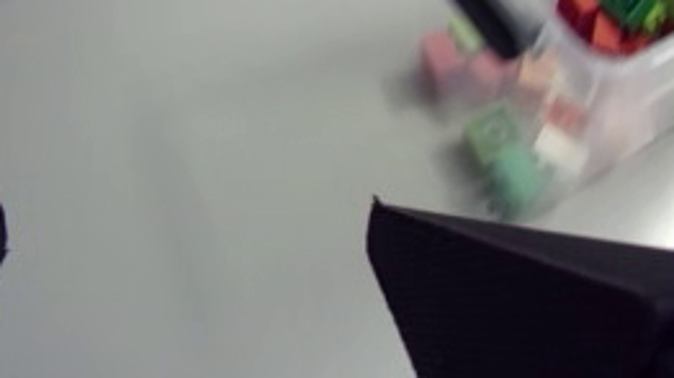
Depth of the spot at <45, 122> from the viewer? approximately 40.2 centimeters
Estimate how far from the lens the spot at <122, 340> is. approximately 32.8 centimeters
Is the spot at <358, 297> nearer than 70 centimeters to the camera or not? yes
